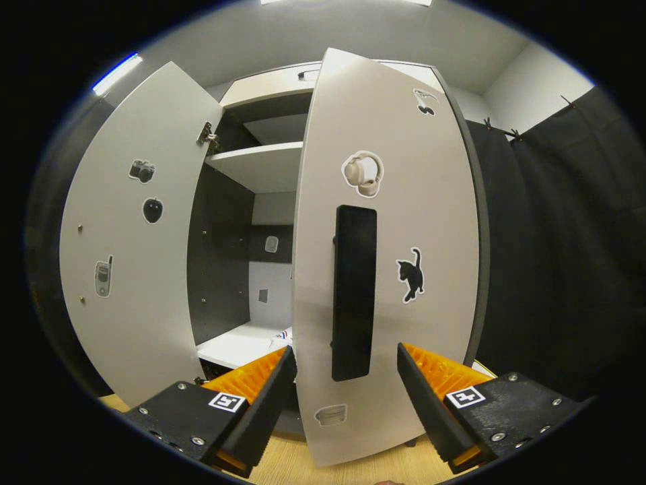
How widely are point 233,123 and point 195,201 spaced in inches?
11.11

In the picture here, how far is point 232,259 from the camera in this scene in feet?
1.95

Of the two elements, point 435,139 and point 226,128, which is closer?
point 435,139

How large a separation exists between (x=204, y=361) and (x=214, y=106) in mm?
676

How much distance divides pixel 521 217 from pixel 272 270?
1036mm

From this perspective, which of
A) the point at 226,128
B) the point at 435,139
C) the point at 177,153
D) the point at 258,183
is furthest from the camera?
the point at 258,183

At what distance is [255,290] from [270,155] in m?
0.51

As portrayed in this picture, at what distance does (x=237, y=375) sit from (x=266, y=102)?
1.932ft

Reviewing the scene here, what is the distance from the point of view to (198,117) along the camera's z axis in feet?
1.10

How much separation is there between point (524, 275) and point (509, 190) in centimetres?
41.8

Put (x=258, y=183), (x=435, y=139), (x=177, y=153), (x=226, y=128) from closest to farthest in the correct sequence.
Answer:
1. (x=435, y=139)
2. (x=177, y=153)
3. (x=226, y=128)
4. (x=258, y=183)

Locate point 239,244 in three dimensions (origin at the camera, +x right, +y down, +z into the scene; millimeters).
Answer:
(-259, 5, 636)

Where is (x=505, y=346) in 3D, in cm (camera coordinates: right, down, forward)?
(75.3, 49.6, 55.3)

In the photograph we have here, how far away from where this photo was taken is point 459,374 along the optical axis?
7.8 cm

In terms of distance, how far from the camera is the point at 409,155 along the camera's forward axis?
22.3 cm

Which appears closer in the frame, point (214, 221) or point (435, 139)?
point (435, 139)

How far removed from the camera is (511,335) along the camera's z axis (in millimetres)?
555

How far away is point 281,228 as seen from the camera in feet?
2.30

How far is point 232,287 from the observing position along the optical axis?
584 mm

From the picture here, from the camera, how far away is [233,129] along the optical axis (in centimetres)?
48.5

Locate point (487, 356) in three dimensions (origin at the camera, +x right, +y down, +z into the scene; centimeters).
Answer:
(66.5, 53.3, 57.4)

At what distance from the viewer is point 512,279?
1.974 ft

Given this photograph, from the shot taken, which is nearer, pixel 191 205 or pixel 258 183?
pixel 191 205
